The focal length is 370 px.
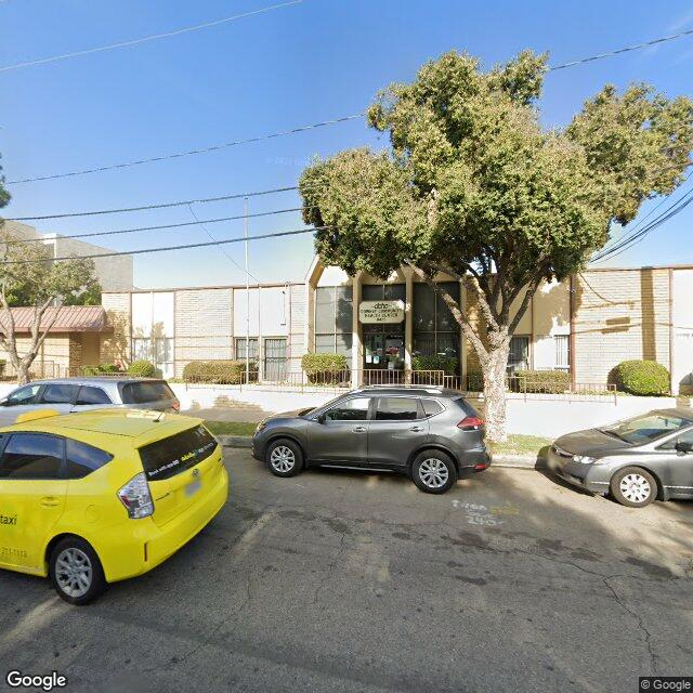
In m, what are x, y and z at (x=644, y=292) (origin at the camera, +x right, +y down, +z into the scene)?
(10.62, -1.91, 13.18)

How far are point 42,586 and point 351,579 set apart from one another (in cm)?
288

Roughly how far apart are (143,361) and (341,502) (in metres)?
15.4

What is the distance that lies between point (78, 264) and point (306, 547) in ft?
55.4

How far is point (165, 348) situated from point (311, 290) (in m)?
7.84

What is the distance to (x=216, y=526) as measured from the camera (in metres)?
4.64

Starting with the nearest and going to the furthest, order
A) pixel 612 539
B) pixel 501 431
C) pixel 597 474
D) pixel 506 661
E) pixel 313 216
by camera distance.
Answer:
pixel 506 661
pixel 612 539
pixel 597 474
pixel 501 431
pixel 313 216

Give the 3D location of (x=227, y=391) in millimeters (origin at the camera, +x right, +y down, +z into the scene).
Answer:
(-4585, 1738, 14320)

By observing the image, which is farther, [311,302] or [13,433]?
[311,302]

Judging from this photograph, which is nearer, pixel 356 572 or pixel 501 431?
pixel 356 572

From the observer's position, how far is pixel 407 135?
816 centimetres

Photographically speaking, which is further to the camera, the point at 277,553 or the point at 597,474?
the point at 597,474

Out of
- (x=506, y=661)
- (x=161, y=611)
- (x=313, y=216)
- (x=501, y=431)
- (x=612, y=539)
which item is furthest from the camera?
(x=313, y=216)

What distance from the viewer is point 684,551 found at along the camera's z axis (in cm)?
427

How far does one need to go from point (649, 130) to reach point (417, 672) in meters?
13.3

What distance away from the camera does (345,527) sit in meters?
4.71

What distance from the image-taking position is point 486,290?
9.99m

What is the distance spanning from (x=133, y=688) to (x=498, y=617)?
2.74 m

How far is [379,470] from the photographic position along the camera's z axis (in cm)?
632

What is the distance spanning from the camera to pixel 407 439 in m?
6.18

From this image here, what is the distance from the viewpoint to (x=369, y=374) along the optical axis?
15.6 meters

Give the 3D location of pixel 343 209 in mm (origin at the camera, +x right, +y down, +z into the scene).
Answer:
(-61, -3101, 8383)

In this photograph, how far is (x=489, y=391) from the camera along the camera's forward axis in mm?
9359
